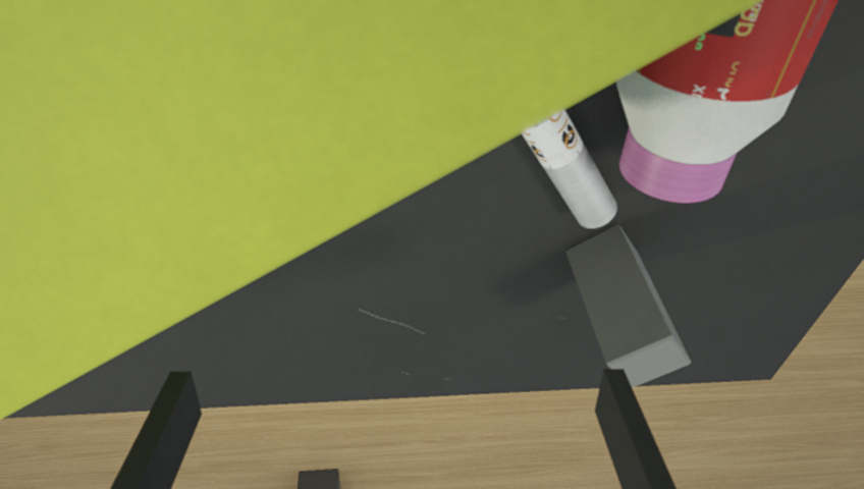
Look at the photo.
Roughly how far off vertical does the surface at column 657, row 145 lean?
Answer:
35°
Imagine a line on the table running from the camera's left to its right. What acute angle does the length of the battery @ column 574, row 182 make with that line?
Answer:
57°
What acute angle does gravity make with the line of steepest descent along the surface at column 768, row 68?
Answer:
86°
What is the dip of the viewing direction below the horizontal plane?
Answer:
46°
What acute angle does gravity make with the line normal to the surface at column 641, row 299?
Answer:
90°
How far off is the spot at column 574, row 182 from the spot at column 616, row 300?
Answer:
4.5 cm
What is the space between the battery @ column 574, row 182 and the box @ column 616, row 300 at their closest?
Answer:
1.5 cm
